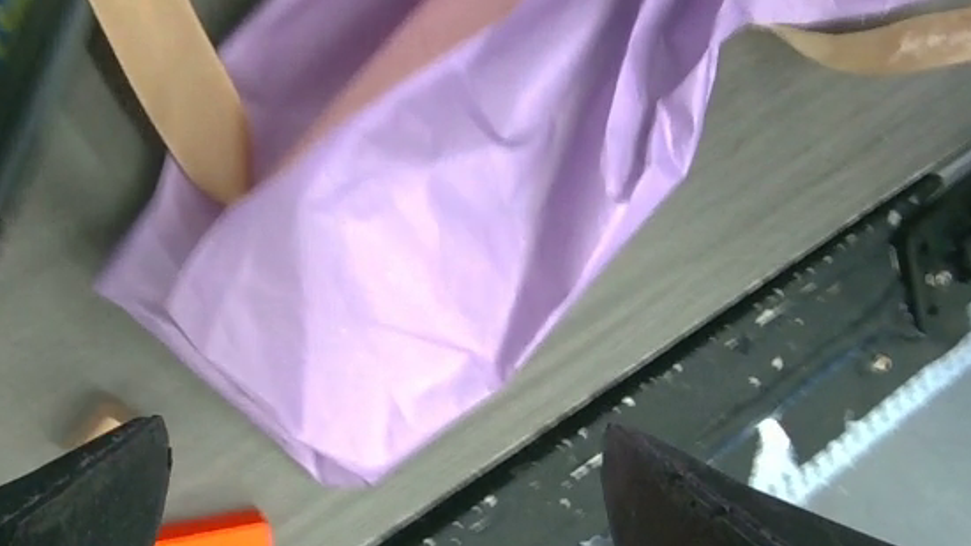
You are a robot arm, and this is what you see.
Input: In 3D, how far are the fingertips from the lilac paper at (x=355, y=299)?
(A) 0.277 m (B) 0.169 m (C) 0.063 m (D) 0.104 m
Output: (D) 0.104 m
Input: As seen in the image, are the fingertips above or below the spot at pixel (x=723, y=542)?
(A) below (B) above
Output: (B) above
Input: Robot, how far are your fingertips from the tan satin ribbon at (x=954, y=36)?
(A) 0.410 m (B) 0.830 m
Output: (A) 0.410 m
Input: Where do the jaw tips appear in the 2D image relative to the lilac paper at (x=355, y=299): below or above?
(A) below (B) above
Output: (A) below
